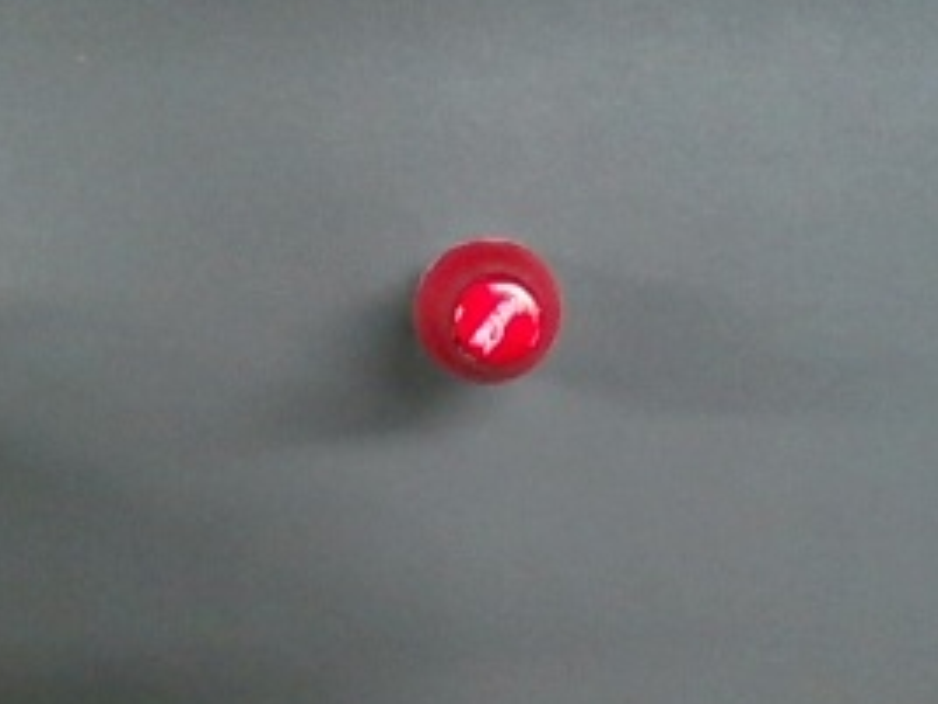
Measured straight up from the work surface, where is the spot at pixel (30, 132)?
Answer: ~0 millimetres.
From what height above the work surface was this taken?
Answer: ~598 millimetres.
